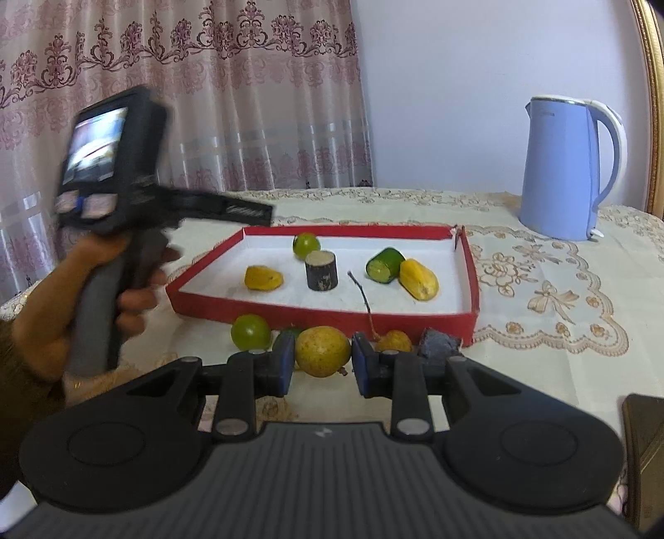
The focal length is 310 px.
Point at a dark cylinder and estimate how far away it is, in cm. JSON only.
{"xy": [321, 272], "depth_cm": 32.3}
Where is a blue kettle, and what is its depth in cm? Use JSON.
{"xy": [567, 170], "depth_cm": 34.9}
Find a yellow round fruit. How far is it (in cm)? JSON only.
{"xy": [323, 350], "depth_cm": 12.7}
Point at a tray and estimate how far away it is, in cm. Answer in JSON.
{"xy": [324, 314], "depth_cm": 25.0}
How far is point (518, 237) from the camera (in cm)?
40.7
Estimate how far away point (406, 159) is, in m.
1.308
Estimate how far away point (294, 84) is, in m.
1.111
